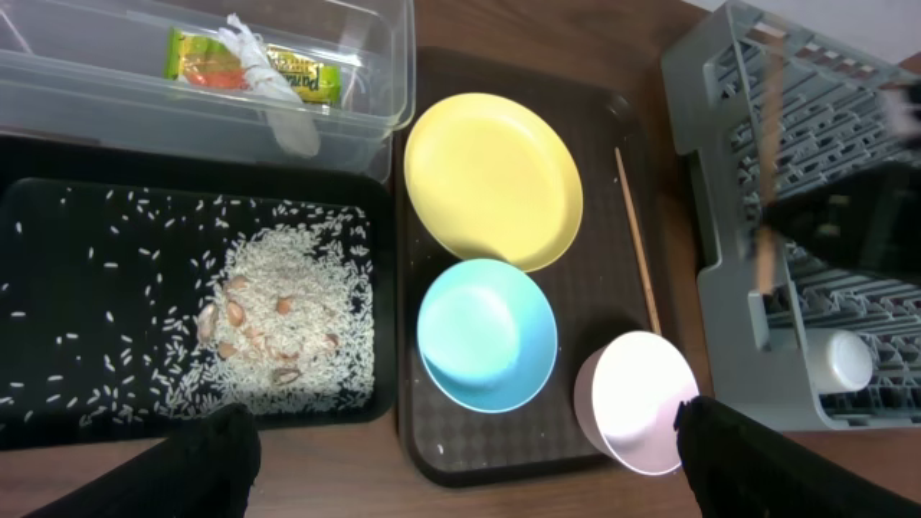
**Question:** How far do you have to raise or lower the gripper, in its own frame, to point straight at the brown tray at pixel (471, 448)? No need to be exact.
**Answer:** Down 23 cm.

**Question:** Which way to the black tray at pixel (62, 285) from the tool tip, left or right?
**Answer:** Left.

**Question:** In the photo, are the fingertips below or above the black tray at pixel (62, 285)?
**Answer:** Below.

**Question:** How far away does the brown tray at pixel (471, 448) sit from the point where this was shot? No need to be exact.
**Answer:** 38 cm.

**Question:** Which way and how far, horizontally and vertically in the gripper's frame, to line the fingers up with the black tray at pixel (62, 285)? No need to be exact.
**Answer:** Left 27 cm; down 8 cm.

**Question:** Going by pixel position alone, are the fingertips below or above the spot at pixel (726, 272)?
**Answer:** Below.

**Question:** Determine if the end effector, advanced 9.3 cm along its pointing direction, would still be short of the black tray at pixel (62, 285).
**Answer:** Yes.

